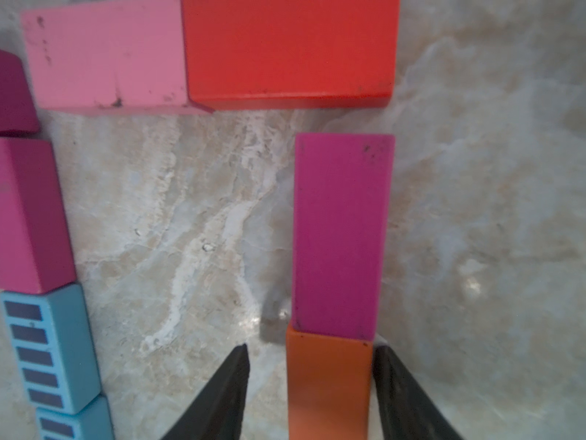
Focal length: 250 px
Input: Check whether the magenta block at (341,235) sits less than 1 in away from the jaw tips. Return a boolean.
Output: False
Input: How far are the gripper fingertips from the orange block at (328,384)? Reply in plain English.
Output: The straight-line distance between the gripper tips and the orange block at (328,384) is 0.9 cm.
